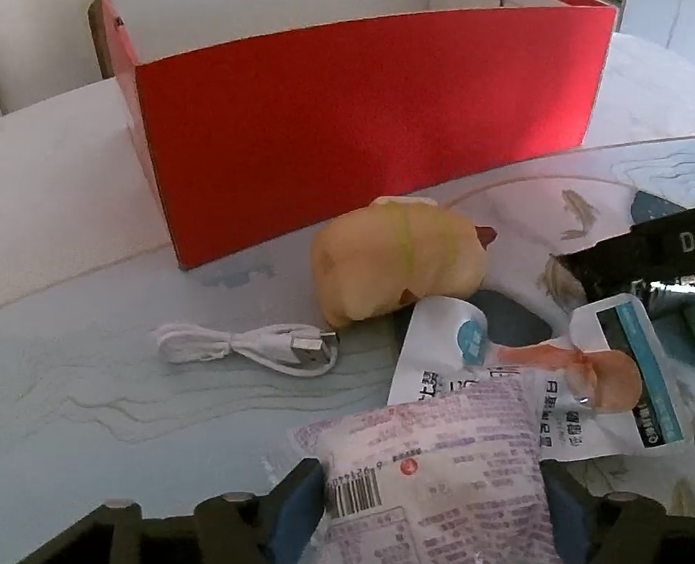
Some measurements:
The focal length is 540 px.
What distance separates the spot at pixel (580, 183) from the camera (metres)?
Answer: Approx. 0.316 m
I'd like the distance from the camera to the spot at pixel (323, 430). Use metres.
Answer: Approx. 0.148 m
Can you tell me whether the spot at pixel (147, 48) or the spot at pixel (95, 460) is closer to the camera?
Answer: The spot at pixel (95, 460)
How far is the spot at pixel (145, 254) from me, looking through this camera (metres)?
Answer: Approx. 0.276 m
